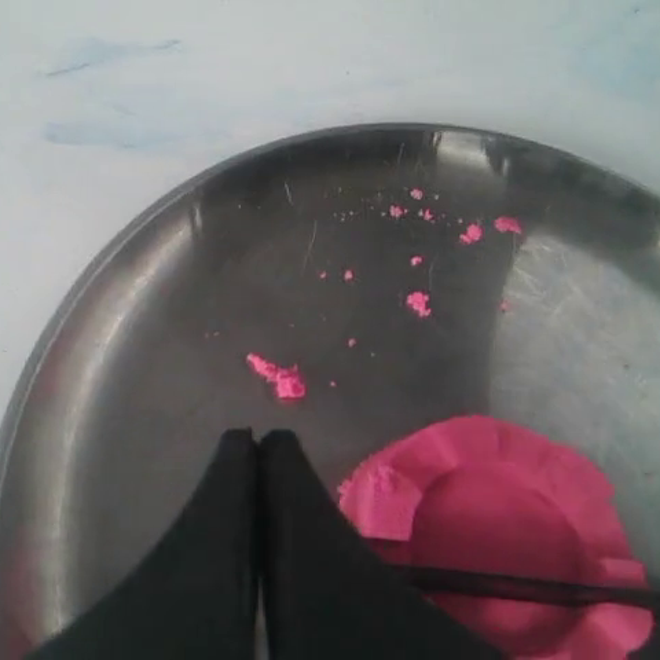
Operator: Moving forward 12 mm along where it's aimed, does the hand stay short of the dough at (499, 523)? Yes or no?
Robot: Yes.
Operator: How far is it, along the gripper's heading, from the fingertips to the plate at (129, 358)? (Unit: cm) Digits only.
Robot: 7.1
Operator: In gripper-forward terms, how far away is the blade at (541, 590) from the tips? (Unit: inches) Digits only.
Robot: 0.6
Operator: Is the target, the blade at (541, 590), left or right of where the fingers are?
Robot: right
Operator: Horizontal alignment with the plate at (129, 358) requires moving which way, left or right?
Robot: left
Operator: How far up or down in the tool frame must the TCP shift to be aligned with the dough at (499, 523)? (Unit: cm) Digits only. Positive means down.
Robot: 2.9
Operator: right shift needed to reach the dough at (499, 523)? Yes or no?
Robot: Yes.
